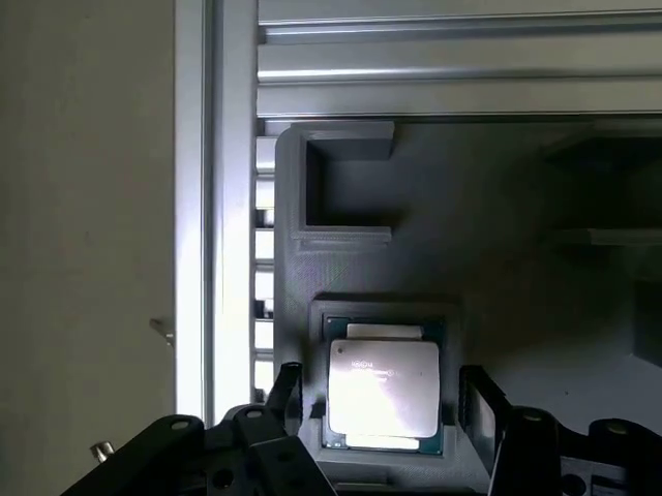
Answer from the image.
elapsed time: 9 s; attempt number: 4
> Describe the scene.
A black gripper reaches in from the bottom of the view, with its jaws on either side of a square silver computer processor. The processor sits in a recess in a dark grey tray that also has other raised holders. The tray is on ribbed metal, with a plain grey-brown surface to the left.
> How far into the scene is the cpu at pixel (383, 385), counting from the camera in centimeters? Number only.
15.1
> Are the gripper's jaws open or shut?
The jaws are open, with one on each side of the processor.
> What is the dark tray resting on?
A ribbed metal surface
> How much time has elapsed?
9 s
